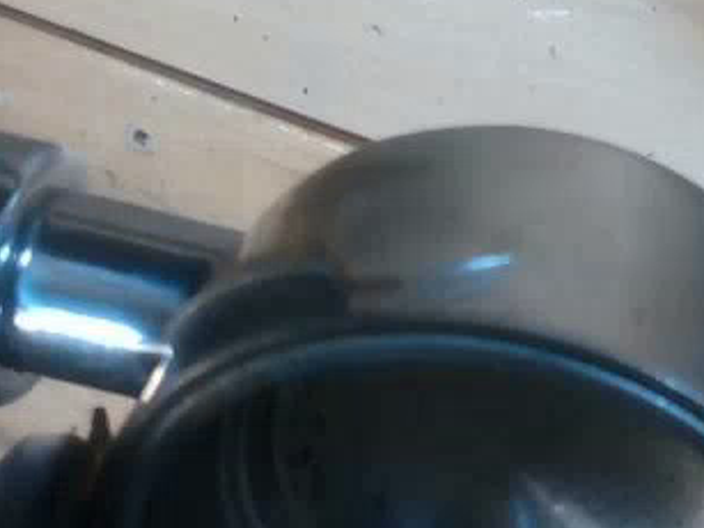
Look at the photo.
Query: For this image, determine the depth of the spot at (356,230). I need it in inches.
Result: approx. 4.4 inches
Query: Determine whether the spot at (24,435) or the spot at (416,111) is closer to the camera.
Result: the spot at (416,111)
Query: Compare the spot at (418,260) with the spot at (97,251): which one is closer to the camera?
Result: the spot at (418,260)
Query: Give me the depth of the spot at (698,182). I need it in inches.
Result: approx. 9.2 inches
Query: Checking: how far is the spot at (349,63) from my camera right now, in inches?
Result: approx. 10.1 inches
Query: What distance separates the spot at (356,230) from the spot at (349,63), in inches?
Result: approx. 5.8 inches
